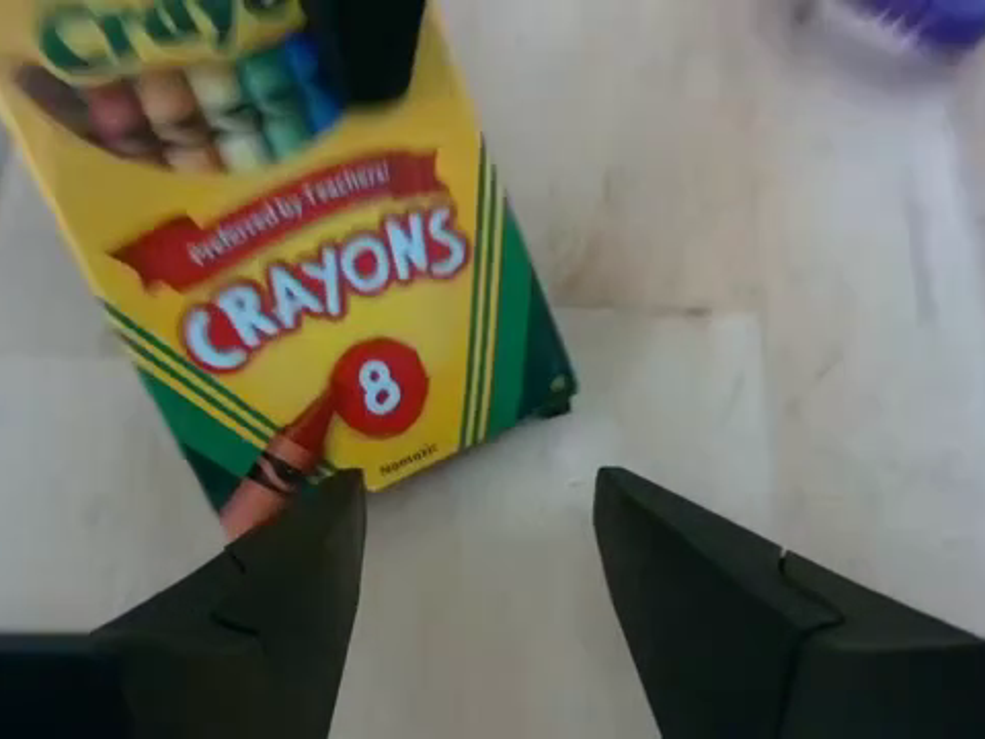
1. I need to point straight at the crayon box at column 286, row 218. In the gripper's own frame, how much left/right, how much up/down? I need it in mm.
The sideways and vertical offset from the gripper's axis to the crayon box at column 286, row 218 is 32 mm left and 42 mm up.
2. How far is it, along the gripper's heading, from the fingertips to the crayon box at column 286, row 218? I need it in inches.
Along where the gripper points, the separation between its tips and the crayon box at column 286, row 218 is 0.5 in.
